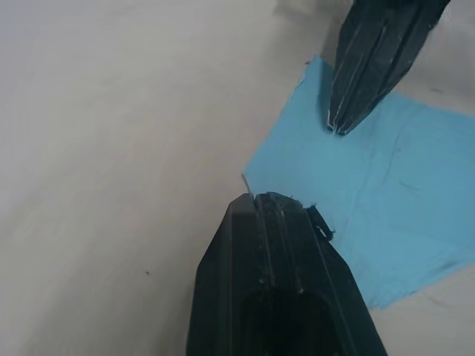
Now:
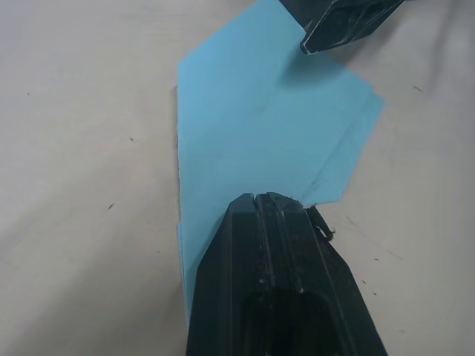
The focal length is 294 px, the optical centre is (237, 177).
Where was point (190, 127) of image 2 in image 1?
hidden
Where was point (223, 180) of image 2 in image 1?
hidden
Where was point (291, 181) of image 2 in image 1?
hidden
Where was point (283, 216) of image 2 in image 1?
on the gripper
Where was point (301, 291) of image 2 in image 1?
on the gripper
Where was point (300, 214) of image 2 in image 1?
on the gripper
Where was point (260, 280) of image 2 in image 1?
on the gripper
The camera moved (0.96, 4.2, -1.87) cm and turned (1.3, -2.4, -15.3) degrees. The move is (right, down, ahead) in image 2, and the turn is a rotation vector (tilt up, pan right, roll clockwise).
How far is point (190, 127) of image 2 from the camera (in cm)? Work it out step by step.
In image 1: hidden, so can't triangulate
Depth ~ 11.3 cm
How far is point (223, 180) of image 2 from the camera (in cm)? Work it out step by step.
In image 1: hidden, so can't triangulate
Depth ~ 10.1 cm
